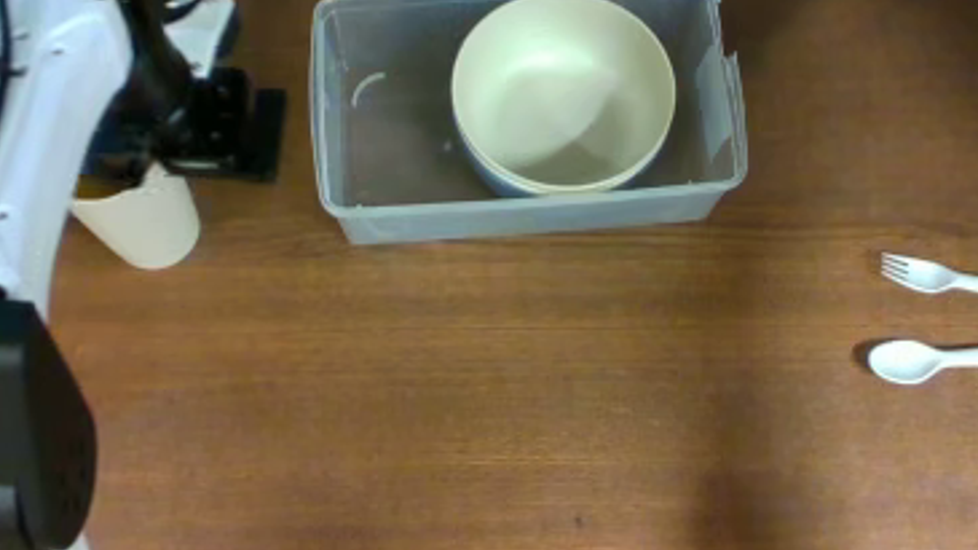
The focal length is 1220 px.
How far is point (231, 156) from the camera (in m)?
0.745
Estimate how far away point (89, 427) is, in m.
0.533
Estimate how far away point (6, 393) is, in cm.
45.8
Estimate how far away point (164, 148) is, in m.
0.746
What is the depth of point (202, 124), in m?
0.756
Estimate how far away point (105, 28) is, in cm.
57.4
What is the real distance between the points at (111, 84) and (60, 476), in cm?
19.2
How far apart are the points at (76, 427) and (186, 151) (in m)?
0.264
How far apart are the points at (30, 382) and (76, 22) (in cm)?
17.8
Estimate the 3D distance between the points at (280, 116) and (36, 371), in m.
0.333
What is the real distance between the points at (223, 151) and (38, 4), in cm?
19.9
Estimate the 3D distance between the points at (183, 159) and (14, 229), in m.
0.258
